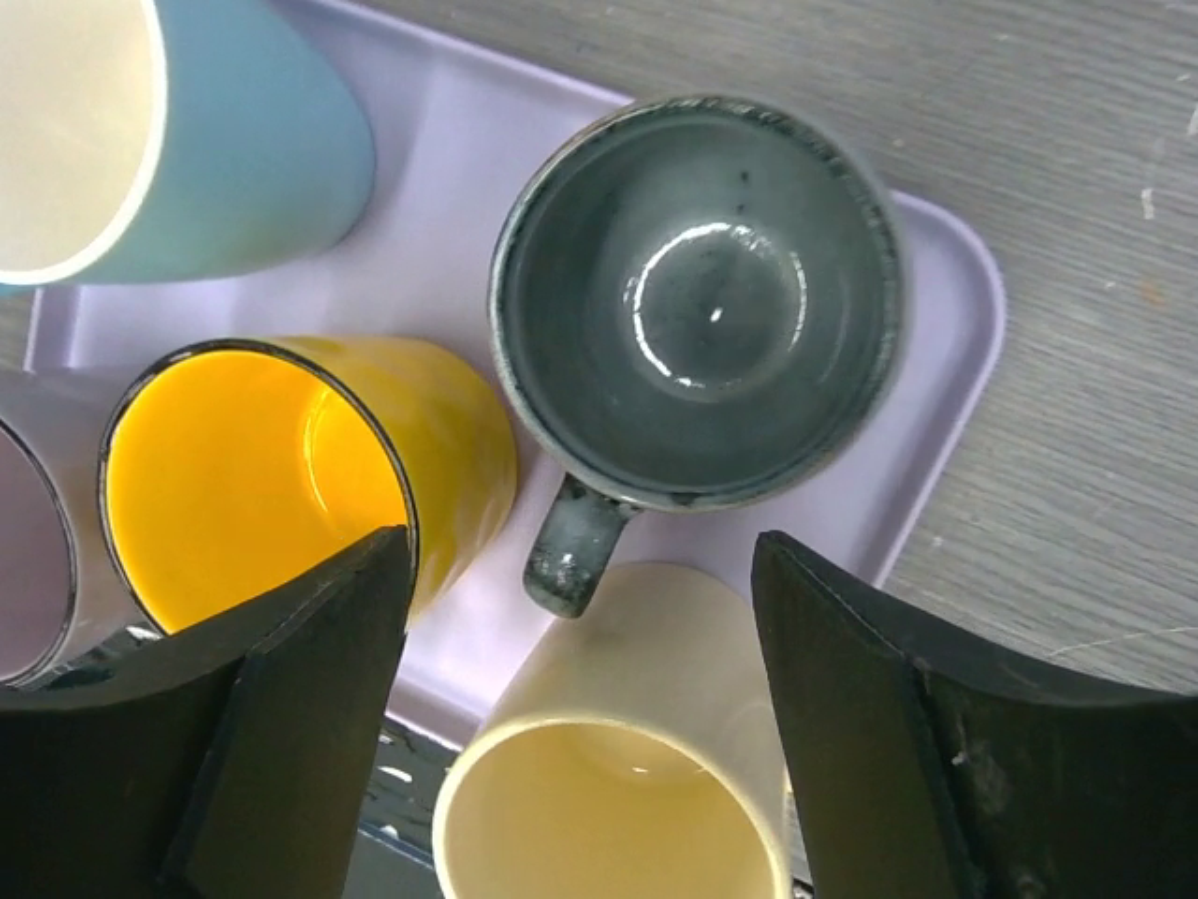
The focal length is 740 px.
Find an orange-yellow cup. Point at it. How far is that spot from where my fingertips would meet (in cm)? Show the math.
Where the fingertips would meet: at (578, 546), depth: about 14.9 cm
Orange-yellow cup: at (255, 454), depth: about 21.7 cm
Forward = object depth - fingertip depth = 21.7 - 14.9 = 6.8 cm
Right of the fingertips: about -9.7 cm
Down from the fingertips: about -1.9 cm
Straight-line distance = sqrt(forward^2 + right^2 + down^2) = sqrt(6.8^2 + (-9.7)^2 + (-1.9)^2) = 12.0 cm
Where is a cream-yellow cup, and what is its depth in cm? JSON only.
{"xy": [622, 776], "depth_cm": 22.9}
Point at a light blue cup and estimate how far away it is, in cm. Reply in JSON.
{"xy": [184, 141], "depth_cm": 14.6}
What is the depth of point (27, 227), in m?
0.17
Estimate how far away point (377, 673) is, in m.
0.13
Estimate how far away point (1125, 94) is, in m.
0.19
